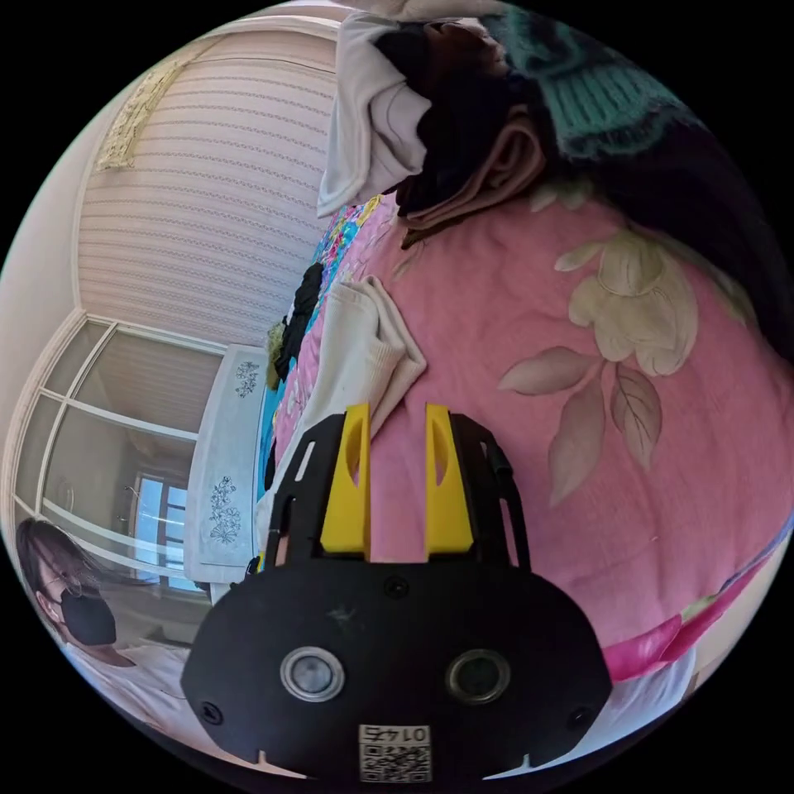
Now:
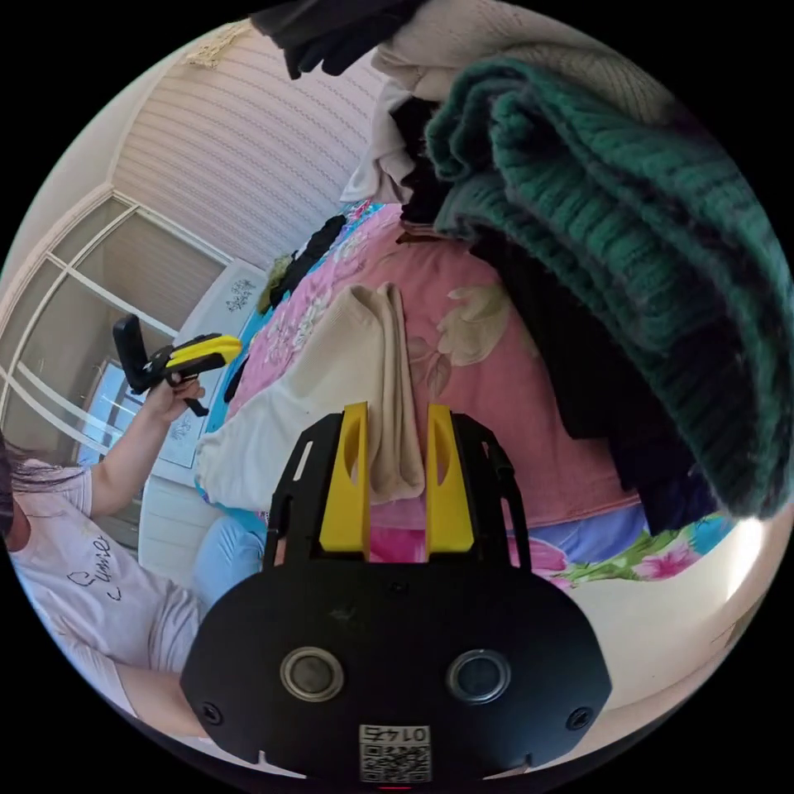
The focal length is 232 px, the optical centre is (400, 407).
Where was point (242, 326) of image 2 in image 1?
[260, 407]
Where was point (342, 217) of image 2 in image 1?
[318, 265]
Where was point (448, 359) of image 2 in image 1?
[630, 369]
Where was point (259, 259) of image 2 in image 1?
[253, 338]
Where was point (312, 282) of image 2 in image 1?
[314, 337]
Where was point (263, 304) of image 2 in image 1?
[272, 380]
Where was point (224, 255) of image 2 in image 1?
[218, 345]
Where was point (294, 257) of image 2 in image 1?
[286, 322]
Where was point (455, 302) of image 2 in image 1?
[575, 275]
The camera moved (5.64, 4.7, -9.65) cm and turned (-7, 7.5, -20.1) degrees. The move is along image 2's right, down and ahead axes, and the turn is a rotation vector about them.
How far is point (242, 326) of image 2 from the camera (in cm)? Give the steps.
In image 1: (260, 407)
Lens distortion: too large to triangulate
Depth by eye ≈ 137.8 cm
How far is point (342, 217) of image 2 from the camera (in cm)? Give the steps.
In image 1: (318, 265)
Lens distortion: too large to triangulate
Depth by eye ≈ 82.7 cm
